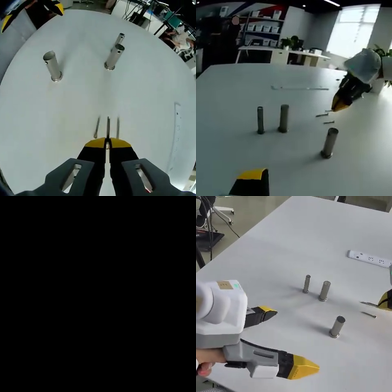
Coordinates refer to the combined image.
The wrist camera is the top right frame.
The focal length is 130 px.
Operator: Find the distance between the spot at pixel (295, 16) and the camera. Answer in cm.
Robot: Depth: 476.8 centimeters.
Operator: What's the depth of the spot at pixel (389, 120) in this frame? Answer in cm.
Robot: Maybe 42.7 centimeters.
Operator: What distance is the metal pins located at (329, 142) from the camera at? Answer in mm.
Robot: Approximately 223 millimeters.
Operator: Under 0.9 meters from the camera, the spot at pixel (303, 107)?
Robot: yes
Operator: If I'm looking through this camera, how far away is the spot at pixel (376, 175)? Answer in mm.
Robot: Its depth is about 186 millimeters.
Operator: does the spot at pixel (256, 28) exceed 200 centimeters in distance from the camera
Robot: yes
